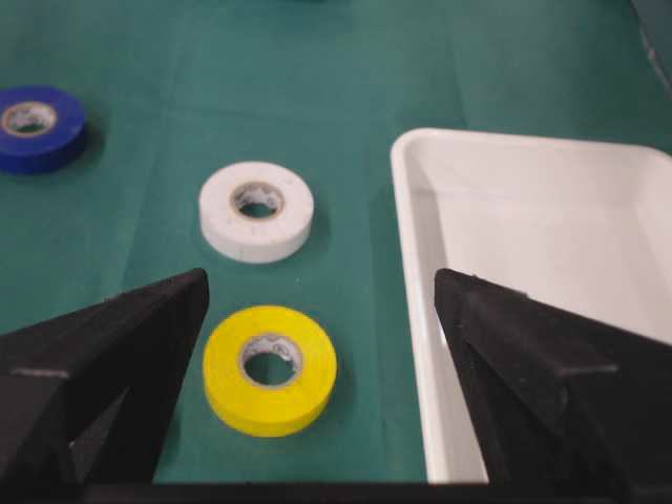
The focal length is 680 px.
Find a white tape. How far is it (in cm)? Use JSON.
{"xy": [255, 240], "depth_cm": 42.0}
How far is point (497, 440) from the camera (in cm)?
12.0
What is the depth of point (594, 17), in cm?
68.8
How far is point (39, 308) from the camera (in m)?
0.39
